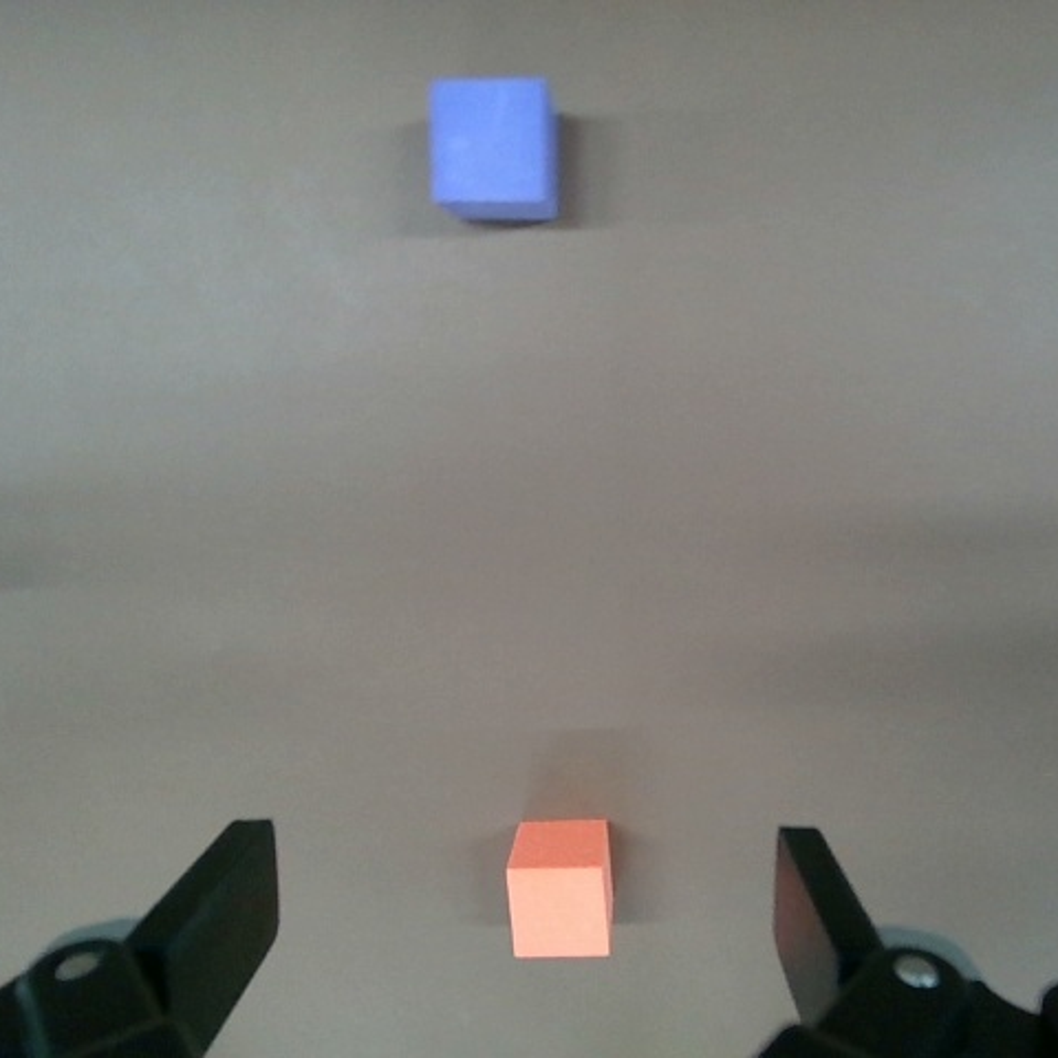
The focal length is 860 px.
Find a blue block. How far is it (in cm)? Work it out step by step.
Pixel: (492, 122)
Edge pixels: (433, 149), (556, 149)
Size in the image = 556 - 433 = 123 px
Real size ≈ 6.5 cm
Distance = focal length * real size / size in the image = 860 * 6.5 / 123 = 45.4 cm
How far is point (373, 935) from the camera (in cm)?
60.9
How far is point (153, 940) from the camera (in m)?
0.114
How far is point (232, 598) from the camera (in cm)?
56.2
